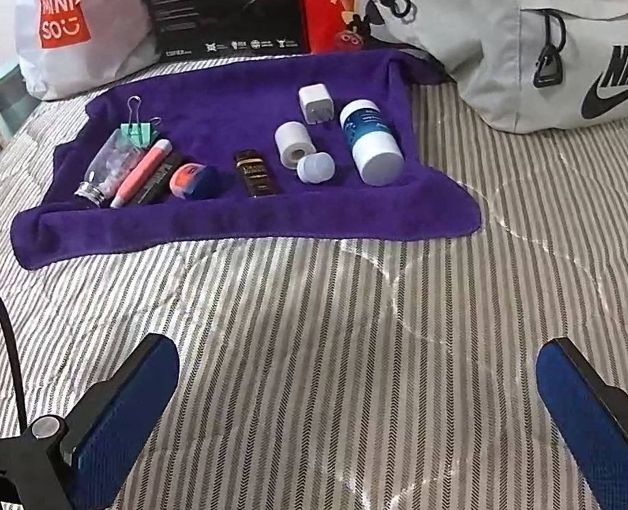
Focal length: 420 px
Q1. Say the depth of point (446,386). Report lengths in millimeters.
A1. 233

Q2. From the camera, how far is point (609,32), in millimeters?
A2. 265

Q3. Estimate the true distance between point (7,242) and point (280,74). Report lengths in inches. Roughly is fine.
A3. 14

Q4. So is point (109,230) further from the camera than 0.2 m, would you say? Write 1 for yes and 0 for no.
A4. 1

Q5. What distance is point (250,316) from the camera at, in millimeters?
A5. 282

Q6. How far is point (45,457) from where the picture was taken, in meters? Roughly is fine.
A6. 0.06

